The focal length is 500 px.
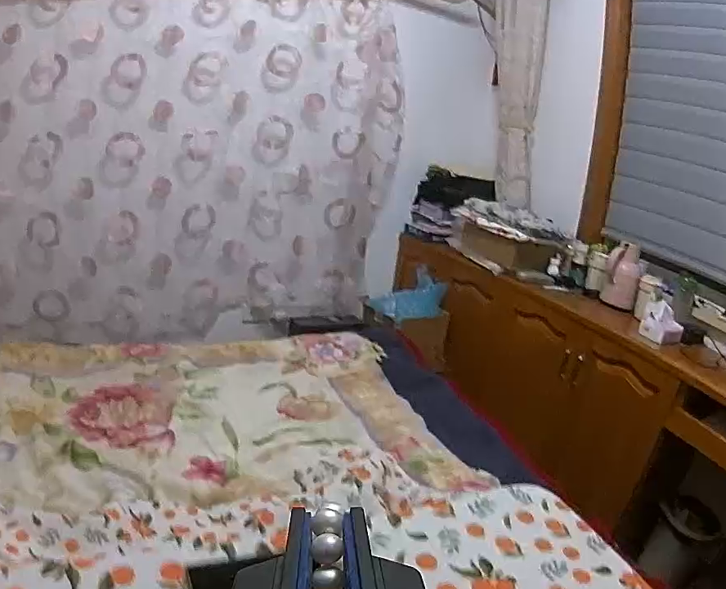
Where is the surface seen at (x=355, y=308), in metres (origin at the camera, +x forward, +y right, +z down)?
(2.428, -0.037, 0.067)

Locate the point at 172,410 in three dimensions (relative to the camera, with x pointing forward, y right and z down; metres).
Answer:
(1.094, -0.445, 0.261)

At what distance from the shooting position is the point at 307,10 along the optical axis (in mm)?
1939

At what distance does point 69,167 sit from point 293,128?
0.936m

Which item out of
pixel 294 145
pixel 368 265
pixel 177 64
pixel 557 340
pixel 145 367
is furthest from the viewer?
pixel 368 265

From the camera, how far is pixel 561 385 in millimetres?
1615

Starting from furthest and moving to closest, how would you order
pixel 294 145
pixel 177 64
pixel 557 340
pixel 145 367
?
pixel 294 145 → pixel 177 64 → pixel 557 340 → pixel 145 367

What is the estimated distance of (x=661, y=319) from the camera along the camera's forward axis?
1.386 meters

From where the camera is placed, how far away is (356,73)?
2.117 metres

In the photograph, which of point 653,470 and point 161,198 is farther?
point 161,198

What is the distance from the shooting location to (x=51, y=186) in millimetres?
1680

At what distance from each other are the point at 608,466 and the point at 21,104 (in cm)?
246.7

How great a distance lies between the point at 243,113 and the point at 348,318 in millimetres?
1048

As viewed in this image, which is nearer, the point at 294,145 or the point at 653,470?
the point at 653,470

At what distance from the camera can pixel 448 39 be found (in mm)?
2268

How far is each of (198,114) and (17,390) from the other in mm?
1314

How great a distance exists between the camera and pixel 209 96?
1886 mm

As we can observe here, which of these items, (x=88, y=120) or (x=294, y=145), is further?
(x=294, y=145)

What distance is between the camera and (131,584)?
321 mm

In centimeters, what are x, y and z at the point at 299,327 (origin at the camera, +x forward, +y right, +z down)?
(221.2, -27.9, 14.3)

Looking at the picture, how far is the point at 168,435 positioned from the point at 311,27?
1.784m

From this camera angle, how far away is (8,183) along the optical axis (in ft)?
5.197

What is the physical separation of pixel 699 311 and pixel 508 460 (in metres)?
1.058
